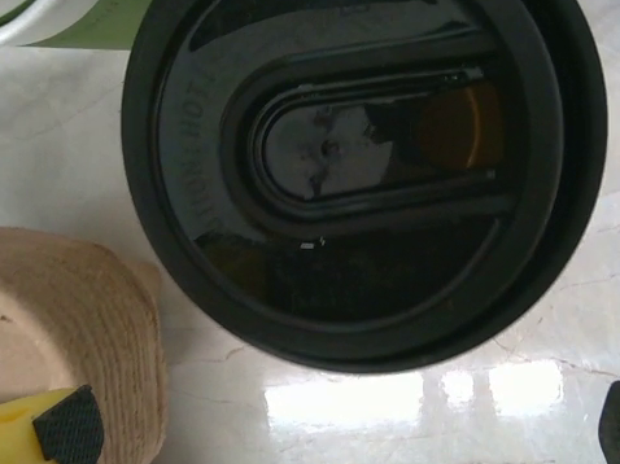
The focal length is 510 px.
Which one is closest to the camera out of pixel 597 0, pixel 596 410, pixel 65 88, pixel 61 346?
pixel 61 346

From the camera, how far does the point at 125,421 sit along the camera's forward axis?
165mm

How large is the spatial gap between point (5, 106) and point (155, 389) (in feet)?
0.483

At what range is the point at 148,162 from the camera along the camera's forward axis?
0.098 metres

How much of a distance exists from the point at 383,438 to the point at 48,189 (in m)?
0.188

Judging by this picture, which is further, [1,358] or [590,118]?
[1,358]

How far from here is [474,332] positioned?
0.290 ft

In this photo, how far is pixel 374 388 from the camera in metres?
0.221

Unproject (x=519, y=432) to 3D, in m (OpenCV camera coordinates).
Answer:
(0.088, 0.084, 0.209)

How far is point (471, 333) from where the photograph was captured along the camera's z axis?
0.089 metres

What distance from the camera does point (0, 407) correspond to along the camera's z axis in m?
0.085

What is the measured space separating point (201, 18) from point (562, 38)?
0.198ft

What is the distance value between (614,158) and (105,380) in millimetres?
187

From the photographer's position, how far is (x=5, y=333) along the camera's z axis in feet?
0.653

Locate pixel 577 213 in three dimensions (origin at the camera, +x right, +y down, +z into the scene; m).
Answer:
(0.044, -0.003, 0.081)

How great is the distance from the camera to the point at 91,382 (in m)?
0.152

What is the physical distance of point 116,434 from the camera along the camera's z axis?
159 millimetres

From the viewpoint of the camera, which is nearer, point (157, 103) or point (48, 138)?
point (157, 103)

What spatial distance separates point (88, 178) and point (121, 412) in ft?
0.373

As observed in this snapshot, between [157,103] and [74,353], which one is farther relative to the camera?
[74,353]

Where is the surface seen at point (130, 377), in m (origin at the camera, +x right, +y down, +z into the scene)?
(-0.058, 0.047, 0.169)

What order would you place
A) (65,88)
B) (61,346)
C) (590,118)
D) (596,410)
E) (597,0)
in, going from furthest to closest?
(65,88) → (596,410) → (597,0) → (61,346) → (590,118)
